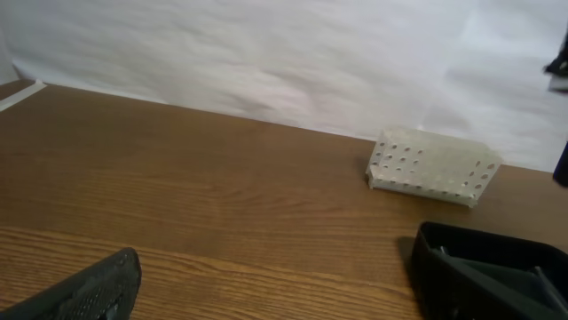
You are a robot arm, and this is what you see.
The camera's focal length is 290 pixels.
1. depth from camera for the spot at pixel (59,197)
It's about 348 millimeters away.
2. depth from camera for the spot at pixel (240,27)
It's about 550 millimeters away.
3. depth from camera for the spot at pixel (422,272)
It's about 324 millimeters away.
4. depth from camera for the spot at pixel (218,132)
It's about 565 millimeters away.
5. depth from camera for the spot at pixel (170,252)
It's about 306 millimeters away.
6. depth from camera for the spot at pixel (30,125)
It's about 475 millimeters away.
